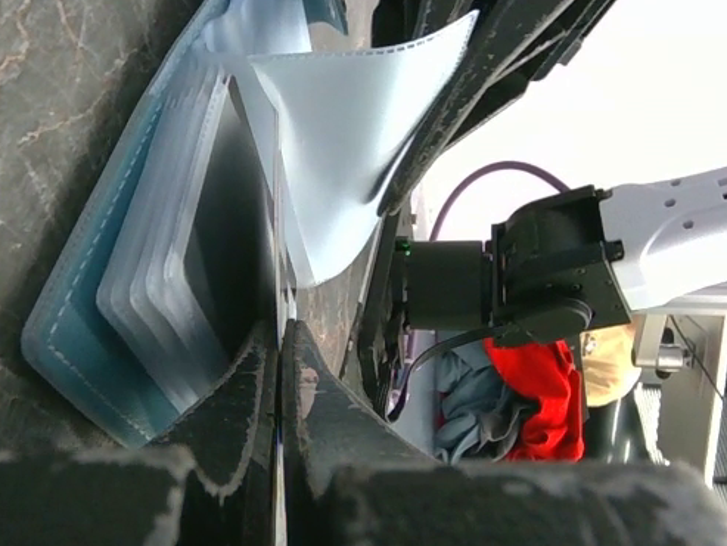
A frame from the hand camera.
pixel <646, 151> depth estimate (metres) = 0.694
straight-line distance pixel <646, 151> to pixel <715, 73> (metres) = 0.094
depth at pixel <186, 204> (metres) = 0.115
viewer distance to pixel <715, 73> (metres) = 0.636
